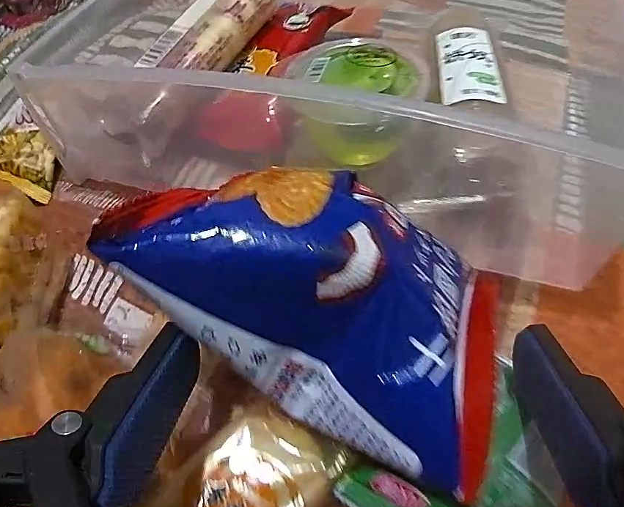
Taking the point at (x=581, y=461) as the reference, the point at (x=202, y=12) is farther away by 9.4 cm.
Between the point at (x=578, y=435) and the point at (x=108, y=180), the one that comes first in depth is the point at (x=578, y=435).
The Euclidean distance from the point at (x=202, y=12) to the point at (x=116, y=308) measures 11.7 cm.
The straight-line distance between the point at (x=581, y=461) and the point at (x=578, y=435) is 0.5 cm.
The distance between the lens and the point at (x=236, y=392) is 11.3 cm.
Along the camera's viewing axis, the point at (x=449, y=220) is 11.5 cm out.
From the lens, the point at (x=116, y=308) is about 13.3 cm away.
